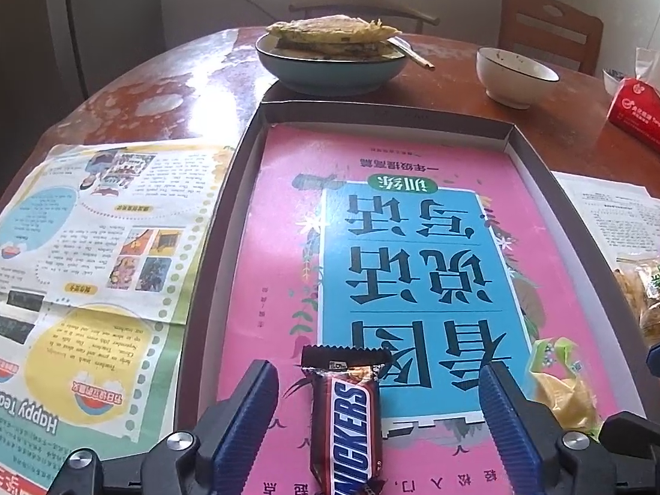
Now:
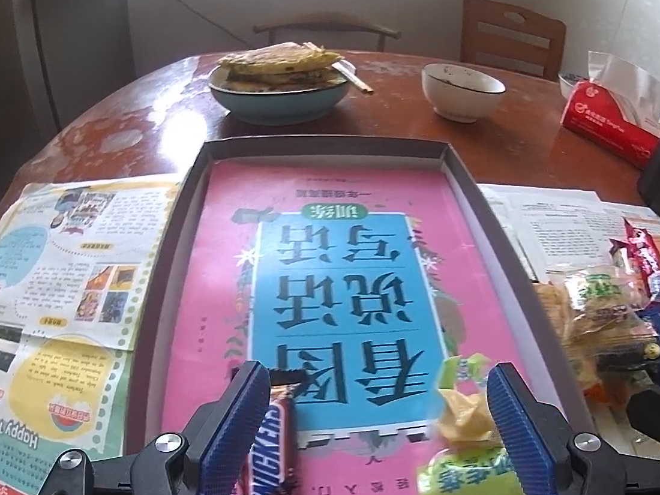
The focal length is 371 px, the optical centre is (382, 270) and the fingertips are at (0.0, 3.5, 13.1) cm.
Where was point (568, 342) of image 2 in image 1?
[643, 331]
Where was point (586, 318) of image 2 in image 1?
out of view
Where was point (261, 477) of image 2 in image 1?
[345, 472]
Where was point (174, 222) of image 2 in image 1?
[229, 185]
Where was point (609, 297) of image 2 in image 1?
out of view
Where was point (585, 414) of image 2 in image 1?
out of view
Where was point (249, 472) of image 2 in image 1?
[330, 467]
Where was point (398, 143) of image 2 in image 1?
[464, 119]
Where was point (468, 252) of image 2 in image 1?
[541, 235]
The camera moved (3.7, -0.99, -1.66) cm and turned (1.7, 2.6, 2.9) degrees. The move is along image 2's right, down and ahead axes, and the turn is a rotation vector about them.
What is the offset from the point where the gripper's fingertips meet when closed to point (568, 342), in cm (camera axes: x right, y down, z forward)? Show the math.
Same point in image 1: (643, 331)
Lens distortion: too large to triangulate
Estimated depth ≈ 21.2 cm
Right of the camera ≈ 11.9 cm
Down from the camera ≈ 4.6 cm
From the fingertips = (right, down, depth) - fingertips = (11.9, 4.6, 21.2) - (0.0, 3.5, 13.1) = (11.9, 1.1, 8.1) cm
Between the fingers? no
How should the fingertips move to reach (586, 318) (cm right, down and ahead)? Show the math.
Same point in image 1: out of view, so can't triangulate
Estimated depth ≈ 19.9 cm
Right of the camera ≈ 12.4 cm
Down from the camera ≈ 2.9 cm
From the fingertips = (right, down, depth) - fingertips = (12.4, 2.9, 19.9) - (0.0, 3.5, 13.1) = (12.4, -0.6, 6.8) cm
Between the fingers? no
